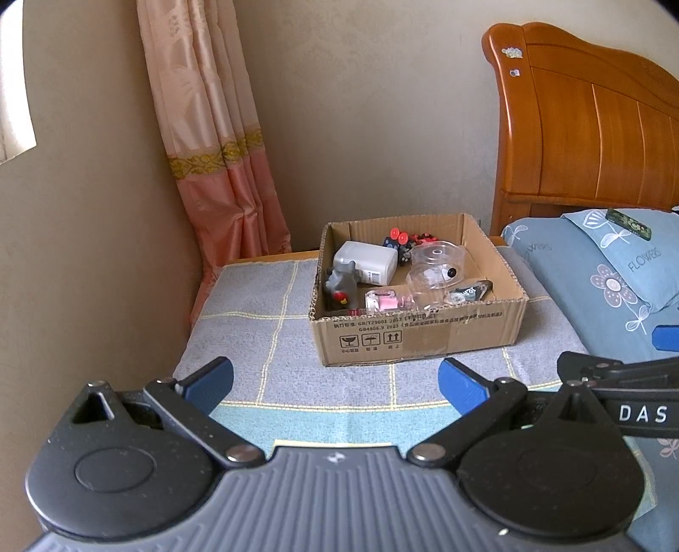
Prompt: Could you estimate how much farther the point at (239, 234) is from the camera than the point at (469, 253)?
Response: 247 mm

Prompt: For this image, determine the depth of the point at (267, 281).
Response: 525 mm

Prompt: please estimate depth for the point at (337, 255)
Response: 463 mm

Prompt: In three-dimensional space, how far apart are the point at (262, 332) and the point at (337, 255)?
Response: 154 mm

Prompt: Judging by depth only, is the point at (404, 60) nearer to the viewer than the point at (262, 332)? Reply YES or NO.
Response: NO

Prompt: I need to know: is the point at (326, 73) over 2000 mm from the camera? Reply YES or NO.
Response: NO

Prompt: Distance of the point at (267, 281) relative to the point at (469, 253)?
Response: 351 mm

